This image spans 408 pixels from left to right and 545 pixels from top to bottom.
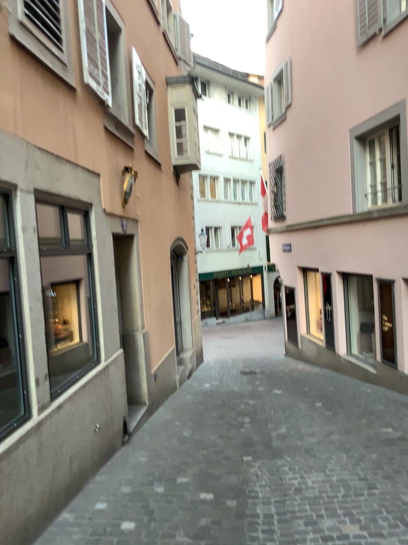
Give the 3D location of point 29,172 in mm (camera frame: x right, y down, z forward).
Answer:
(-1295, -727, 3336)

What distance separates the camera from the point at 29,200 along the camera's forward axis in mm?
3289

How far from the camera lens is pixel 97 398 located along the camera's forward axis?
14.5 feet

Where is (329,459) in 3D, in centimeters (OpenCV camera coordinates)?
(118, 178, 427)

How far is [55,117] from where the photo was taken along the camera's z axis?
385 centimetres

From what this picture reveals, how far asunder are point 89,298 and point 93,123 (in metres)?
1.83

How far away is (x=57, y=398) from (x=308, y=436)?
2.79m

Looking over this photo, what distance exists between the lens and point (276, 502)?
3508mm

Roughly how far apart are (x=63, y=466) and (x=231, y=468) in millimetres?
1531

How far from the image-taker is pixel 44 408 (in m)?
3.34

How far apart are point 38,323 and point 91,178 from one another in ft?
6.13

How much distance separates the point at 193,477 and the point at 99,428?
1.05m

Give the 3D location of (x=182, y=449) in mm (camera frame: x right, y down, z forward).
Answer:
(-232, 1868, 4734)

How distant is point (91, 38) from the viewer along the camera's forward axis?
15.8ft

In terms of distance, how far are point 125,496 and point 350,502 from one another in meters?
1.79

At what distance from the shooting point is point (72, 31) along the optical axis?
4.30 meters

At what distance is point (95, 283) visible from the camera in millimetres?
4734

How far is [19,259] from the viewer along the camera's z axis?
10.5 ft
